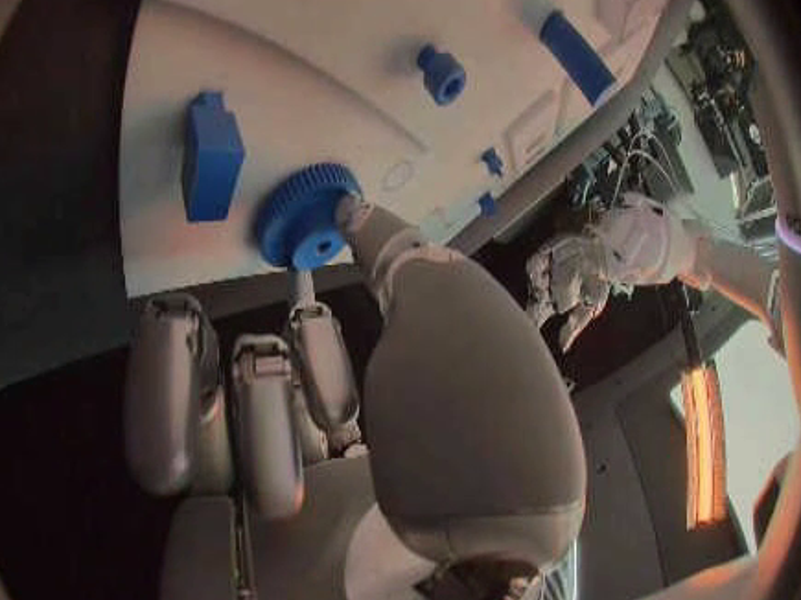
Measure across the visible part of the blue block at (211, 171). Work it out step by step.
True size ≈ 3.1 cm
Opposite edges: (210, 222), (215, 91)
Size in pixels = √((215 - 210)² + (222 - 91)²) = 131 px
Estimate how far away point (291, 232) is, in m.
0.112
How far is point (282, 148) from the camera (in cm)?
8.6
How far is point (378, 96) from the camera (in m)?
0.078
